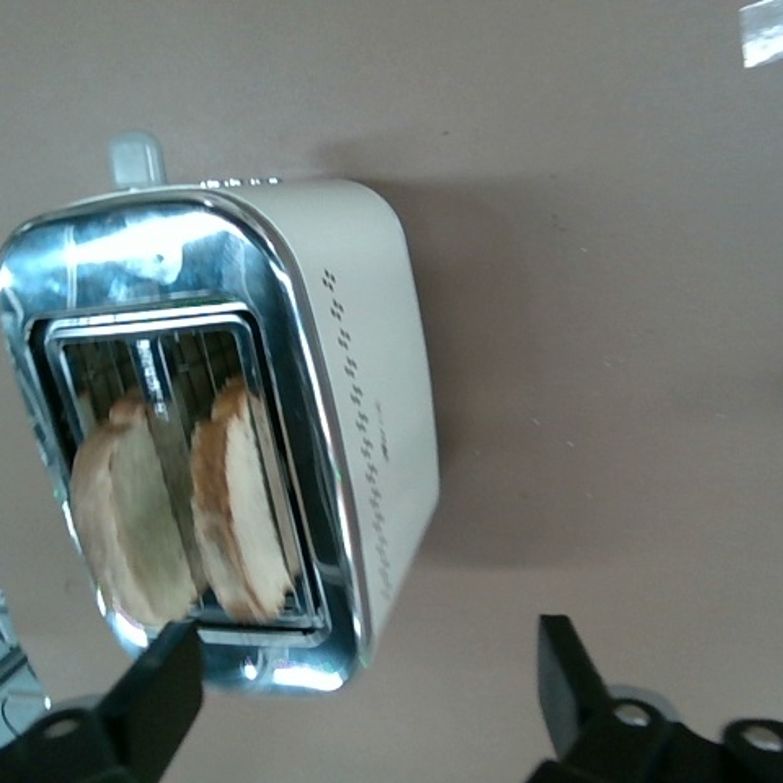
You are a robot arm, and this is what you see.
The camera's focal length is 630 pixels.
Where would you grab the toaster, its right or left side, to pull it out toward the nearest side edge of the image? left
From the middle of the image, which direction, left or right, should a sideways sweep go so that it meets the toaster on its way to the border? left
